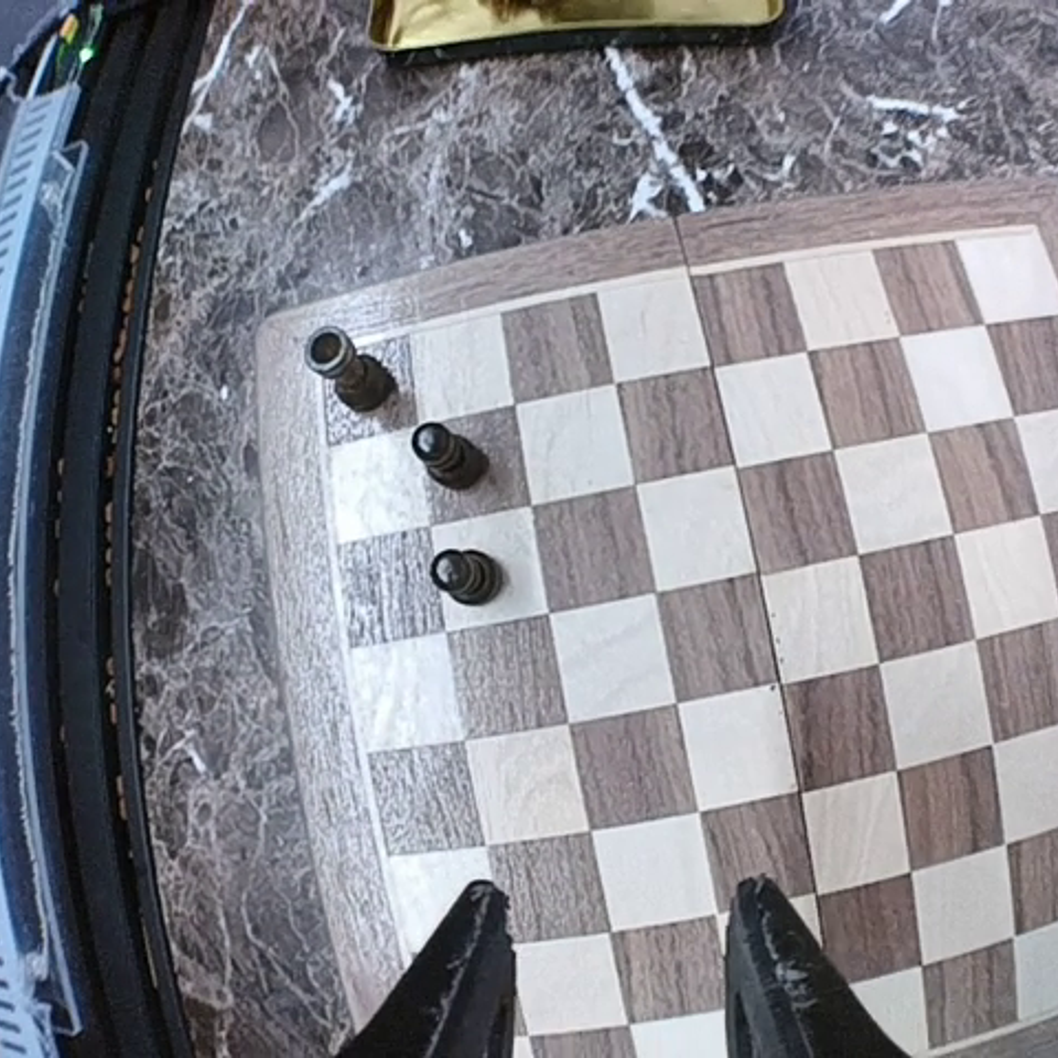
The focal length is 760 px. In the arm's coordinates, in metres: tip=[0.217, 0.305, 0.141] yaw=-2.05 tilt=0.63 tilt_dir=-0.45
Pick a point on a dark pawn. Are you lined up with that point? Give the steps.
Dark pawn: at (452, 461)
Going straight down, the gripper lands at: (630, 795)
Gap right in the image ≈ -0.046 m
Gap up in the image ≈ 0.089 m
Image right, in the arm's axes = (cos(yaw), sin(yaw)) = (cos(-2.05), sin(-2.05)) = (-0.461, -0.887)
Image up, in the arm's axes = (-sin(yaw), cos(yaw)) = (0.887, -0.461)
Move = gap right · image right + gap up · image up = -0.046 · (-0.461, -0.887) + 0.089 · (0.887, -0.461) = (0.100, 0.000) m
Target = tip + move = (0.217, 0.305) + (0.100, 0.000) = (0.317, 0.305) m
Length of the move = √(0.100² + 0.000²) = 0.100 m
Lined up (within 0.02 m)? 0.100 ≥ 0.02, so no
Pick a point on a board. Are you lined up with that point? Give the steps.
Board: at (845, 627)
Going straight down, the gripper lands at: (630, 795)
Gap right in the image ≈ 0.059 m
Gap up in the image ≈ 0.044 m
Image right, in the arm's axes = (cos(yaw), sin(yaw)) = (cos(-2.05), sin(-2.05)) = (-0.461, -0.887)
Image up, in the arm's axes = (-sin(yaw), cos(yaw)) = (0.887, -0.461)
Move = gap right · image right + gap up · image up = 0.059 · (-0.461, -0.887) + 0.044 · (0.887, -0.461) = (0.012, -0.073) m
Target = tip + move = (0.217, 0.305) + (0.012, -0.073) = (0.229, 0.232) m
Length of the move = √(0.012² + (-0.073)²) = 0.074 m
Lined up (within 0.02 m)? 0.074 ≥ 0.02, so no
